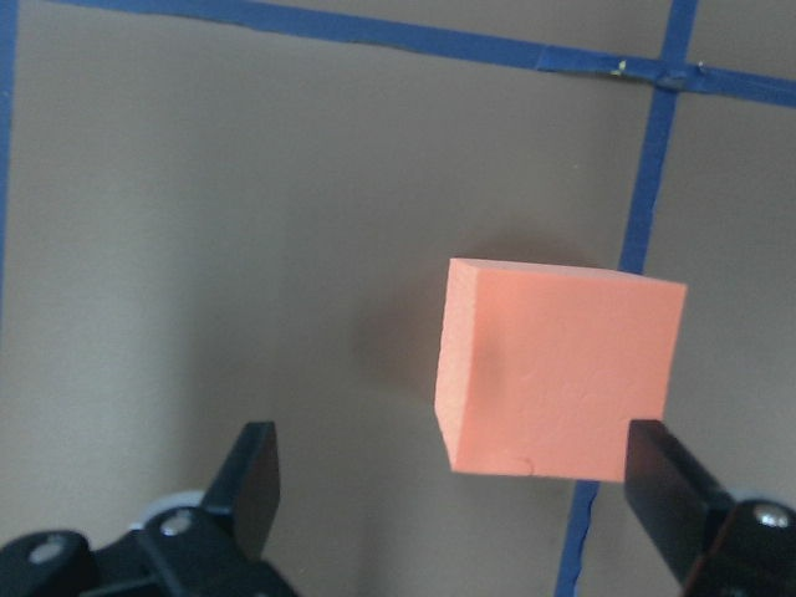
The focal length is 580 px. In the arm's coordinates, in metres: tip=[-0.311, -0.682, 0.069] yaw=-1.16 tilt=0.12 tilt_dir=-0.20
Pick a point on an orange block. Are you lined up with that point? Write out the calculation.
Orange block: pixel (561, 372)
Going straight down, the gripper lands at: (438, 402)
Error right in the picture ≈ 0.033 m
Error up in the picture ≈ 0.015 m
Picture right, in the arm's axes = (cos(yaw), sin(yaw)) = (cos(-1.16), sin(-1.16)) = (0.399, -0.917)
Picture up, in the arm's axes = (-sin(yaw), cos(yaw)) = (0.917, 0.399)
Move = error right × picture right + error up × picture up = 0.033 × (0.399, -0.917) + 0.015 × (0.917, 0.399) = (0.027, -0.024) m
New position = tip + move = (-0.311, -0.682) + (0.027, -0.024) = (-0.284, -0.706) m
Length of the move = √(0.027² + (-0.024)²) = 0.036 m
Lined up (within 0.02 m)? 0.036 ≥ 0.02, so no
